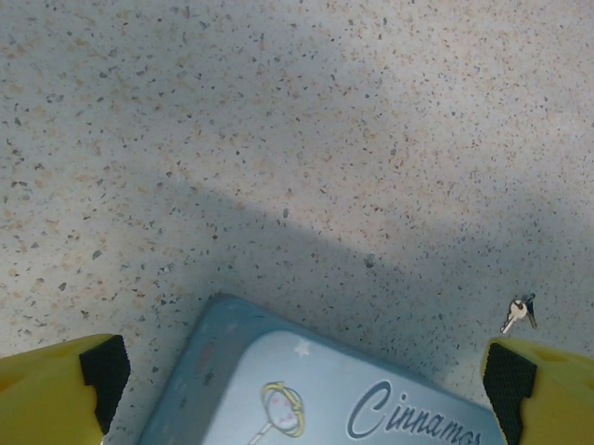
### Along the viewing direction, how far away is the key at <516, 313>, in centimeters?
About 28.4 centimeters.

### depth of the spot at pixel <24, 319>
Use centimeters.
That's 15.1 centimeters.

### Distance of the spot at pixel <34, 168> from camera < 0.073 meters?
Nope

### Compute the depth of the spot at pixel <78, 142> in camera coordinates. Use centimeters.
Roughly 16.0 centimeters.

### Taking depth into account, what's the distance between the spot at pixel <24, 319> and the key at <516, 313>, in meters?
They're about 0.320 meters apart.

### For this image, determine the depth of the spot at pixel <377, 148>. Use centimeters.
Roughly 22.8 centimeters from the viewpoint.

